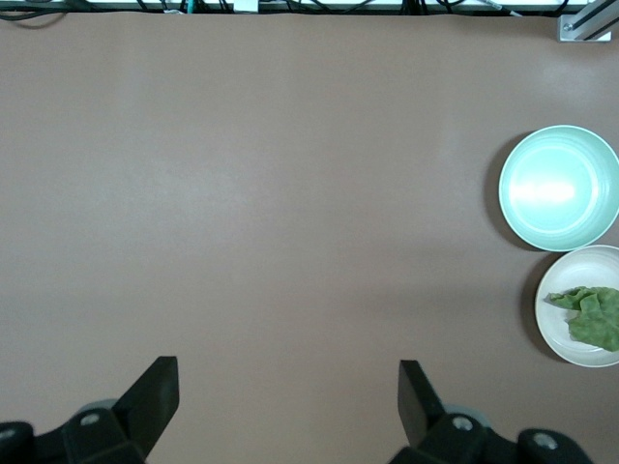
Query: What's the camera's distance to pixel (412, 312)?
Result: 24.3 in
Query: Not the pixel distance, the real one: how far is pixel (412, 312) from pixel (465, 31)?
Result: 18.3 in
Query: Distance of pixel (465, 31) from the lens?
Result: 23.6 in
Query: Less than 10 in between the lens and pixel (535, 134)?
Result: No
Query: the depth at pixel (316, 449)?
Result: 24.7 in
Query: Farther one, pixel (111, 410) or pixel (315, 190)?
Result: Pixel (315, 190)
Query: Not the pixel distance, the real one: how far is pixel (316, 449) from pixel (315, 190)?
Result: 17.0 in
